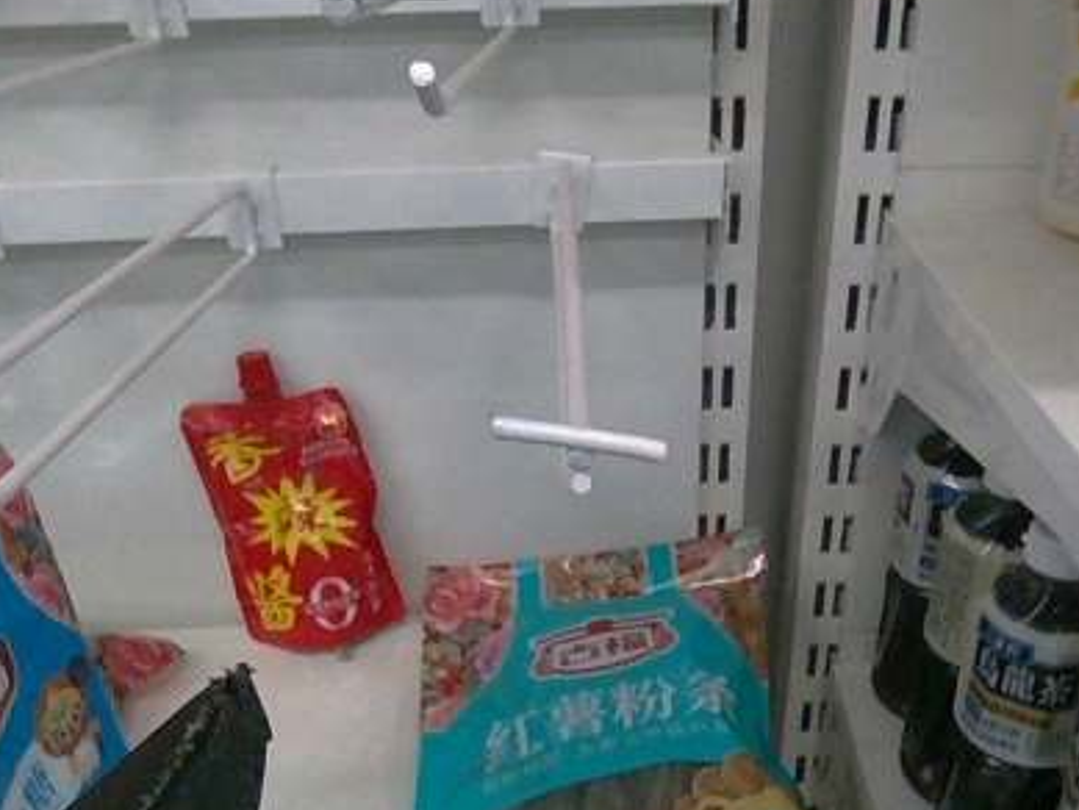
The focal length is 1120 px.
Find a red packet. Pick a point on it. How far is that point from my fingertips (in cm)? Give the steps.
Where the fingertips would meet: pixel (717, 720), depth: about 10.0 cm
Red packet: pixel (287, 472), depth: about 60.6 cm
Ahead = object depth - fingertip depth = 60.6 - 10.0 = 50.6 cm
Right of the fingertips: about -19.0 cm
Down from the fingertips: about -2.0 cm
Distance = sqrt(ahead^2 + right^2 + down^2) = sqrt(50.6^2 + (-19.0)^2 + (-2.0)^2) = 54.1 cm
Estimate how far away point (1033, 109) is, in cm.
55.4
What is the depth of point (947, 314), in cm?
47.6
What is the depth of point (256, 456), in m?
0.600
